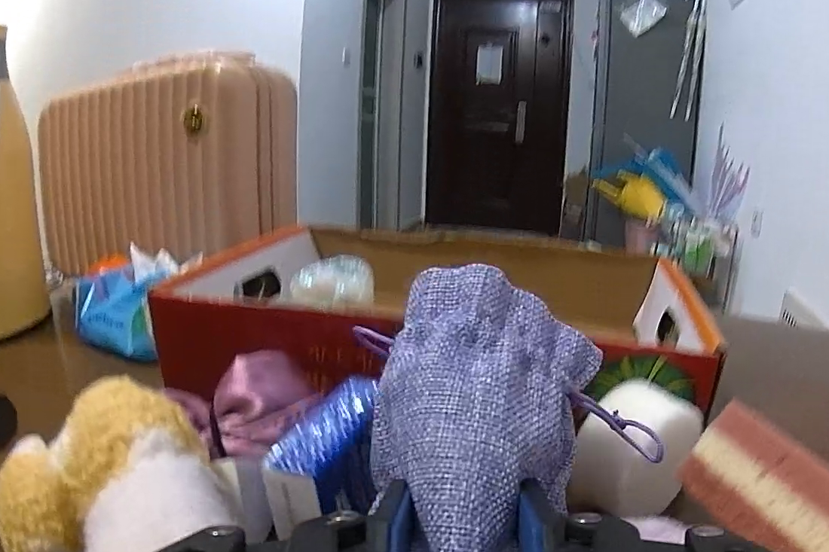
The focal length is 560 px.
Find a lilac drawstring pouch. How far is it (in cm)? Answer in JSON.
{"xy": [473, 414], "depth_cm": 15.0}
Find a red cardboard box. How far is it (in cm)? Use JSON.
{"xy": [193, 336], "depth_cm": 30.4}
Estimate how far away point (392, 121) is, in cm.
381.6
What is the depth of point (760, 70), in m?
1.543
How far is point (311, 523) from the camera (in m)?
0.099
